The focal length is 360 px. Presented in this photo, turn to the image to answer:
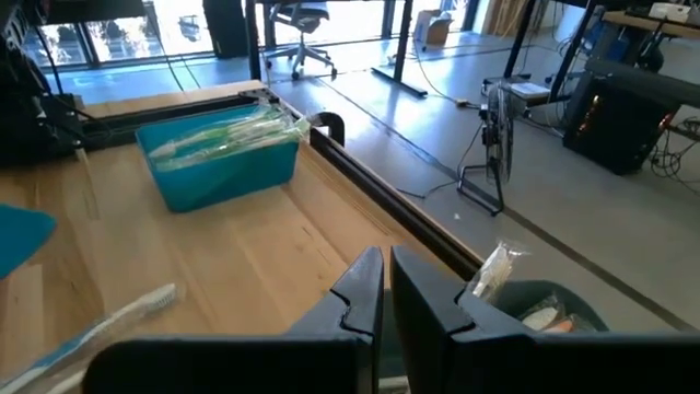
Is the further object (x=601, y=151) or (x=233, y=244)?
(x=601, y=151)

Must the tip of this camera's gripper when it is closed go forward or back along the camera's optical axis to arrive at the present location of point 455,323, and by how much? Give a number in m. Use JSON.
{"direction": "back", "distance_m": 0.048}

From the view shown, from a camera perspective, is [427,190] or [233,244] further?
[427,190]

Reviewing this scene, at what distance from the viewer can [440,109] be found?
9.458 ft

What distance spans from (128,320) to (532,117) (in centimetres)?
320.5

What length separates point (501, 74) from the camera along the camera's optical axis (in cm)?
371.8

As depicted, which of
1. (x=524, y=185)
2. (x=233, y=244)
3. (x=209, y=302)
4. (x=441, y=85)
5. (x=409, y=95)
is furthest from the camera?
(x=441, y=85)

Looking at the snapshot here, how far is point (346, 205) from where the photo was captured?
1.556 feet

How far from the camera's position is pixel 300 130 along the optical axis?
1.457ft

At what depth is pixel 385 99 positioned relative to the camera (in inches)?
117.52

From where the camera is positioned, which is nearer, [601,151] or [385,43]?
[601,151]

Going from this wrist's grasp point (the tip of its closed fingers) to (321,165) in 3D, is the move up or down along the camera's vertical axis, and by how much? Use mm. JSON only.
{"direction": "up", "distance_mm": 66}

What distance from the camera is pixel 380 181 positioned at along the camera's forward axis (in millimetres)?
497

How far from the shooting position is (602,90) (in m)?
2.33

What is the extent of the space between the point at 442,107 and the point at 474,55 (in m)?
1.76

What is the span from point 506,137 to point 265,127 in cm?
159.3

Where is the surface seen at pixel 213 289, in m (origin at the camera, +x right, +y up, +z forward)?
(-0.142, -0.092, 0.350)

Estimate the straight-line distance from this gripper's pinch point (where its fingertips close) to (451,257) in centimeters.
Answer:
31.1

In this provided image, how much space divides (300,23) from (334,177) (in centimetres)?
286.1

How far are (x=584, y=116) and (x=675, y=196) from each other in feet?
2.40

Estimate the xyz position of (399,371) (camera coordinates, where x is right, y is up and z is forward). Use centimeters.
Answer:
(3.5, -14.4, 29.1)

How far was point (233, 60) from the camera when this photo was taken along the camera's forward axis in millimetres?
3308

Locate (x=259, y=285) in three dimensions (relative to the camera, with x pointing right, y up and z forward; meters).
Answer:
(-0.098, -0.089, 0.358)

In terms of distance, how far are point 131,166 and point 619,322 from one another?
170.9cm

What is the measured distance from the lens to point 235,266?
1.231 ft

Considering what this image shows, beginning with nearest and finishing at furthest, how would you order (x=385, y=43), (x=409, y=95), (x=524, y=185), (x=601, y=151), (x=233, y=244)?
(x=233, y=244)
(x=524, y=185)
(x=601, y=151)
(x=409, y=95)
(x=385, y=43)

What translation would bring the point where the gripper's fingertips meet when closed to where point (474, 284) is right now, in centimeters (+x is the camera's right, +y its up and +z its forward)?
(8.0, -4.9, 16.6)
